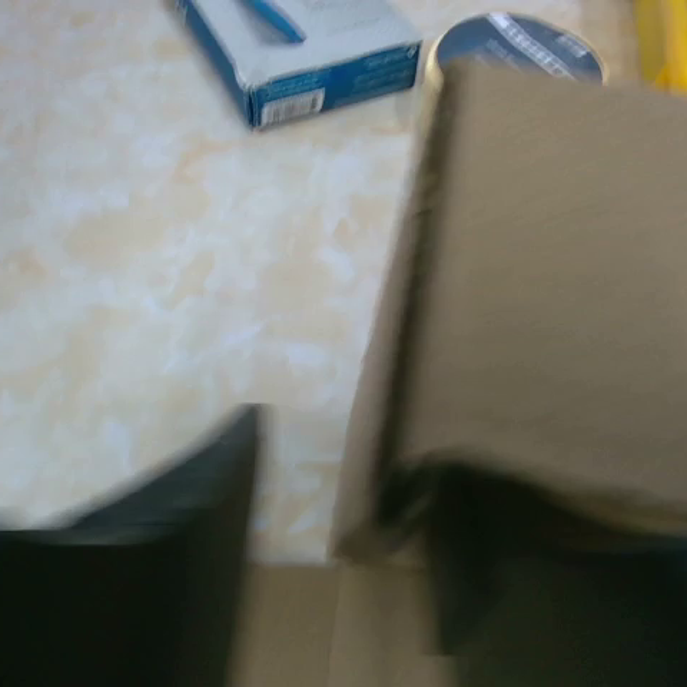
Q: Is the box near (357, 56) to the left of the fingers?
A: Nope.
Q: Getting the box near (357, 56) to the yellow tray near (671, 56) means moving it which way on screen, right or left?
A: right
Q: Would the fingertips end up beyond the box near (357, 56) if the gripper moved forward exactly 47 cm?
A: Yep.
